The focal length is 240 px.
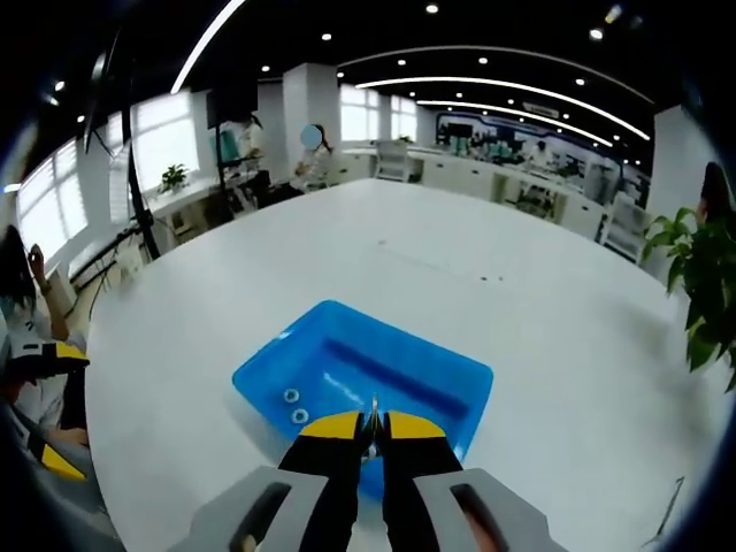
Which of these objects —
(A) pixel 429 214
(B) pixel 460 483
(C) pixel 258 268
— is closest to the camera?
(B) pixel 460 483

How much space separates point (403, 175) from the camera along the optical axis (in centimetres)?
253.4

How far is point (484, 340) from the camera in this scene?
0.25 m

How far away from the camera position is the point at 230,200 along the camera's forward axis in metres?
1.84

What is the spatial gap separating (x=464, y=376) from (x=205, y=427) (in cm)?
23.6

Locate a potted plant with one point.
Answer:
(702,288)

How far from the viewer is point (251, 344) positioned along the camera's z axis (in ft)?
0.83

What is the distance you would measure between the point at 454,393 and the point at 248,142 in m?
2.43

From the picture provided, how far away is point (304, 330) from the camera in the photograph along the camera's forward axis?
21.5 centimetres

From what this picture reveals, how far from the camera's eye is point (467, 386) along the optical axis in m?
0.18

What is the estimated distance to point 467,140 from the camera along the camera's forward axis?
13.430ft

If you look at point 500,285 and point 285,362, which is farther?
point 500,285

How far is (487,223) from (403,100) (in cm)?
625.5

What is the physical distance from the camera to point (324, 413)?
0.19m

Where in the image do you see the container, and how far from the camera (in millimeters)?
(380, 362), 224 millimeters

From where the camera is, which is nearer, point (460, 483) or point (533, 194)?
point (460, 483)

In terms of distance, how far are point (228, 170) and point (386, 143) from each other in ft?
5.83

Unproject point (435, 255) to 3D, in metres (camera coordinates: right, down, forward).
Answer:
(0.114, -0.070, 0.415)

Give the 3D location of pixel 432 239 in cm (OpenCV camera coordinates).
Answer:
(12.6, -11.3, 47.2)
